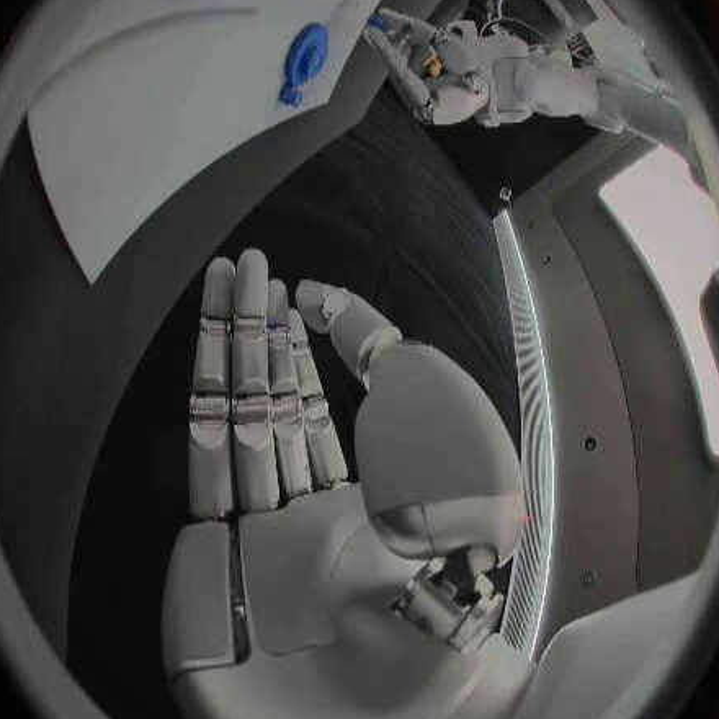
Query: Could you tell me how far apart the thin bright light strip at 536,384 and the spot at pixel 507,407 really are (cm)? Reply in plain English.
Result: I get 58.0 centimetres.
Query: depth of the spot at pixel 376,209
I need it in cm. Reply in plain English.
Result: Approximately 106.3 centimetres.
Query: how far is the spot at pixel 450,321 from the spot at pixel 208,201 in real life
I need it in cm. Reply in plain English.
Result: Best guess: 117.5 centimetres.
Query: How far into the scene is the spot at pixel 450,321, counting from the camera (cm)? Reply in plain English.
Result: 115.5 centimetres.
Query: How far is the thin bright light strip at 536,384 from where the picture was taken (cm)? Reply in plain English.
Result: The thin bright light strip at 536,384 sits about 157.6 centimetres away.
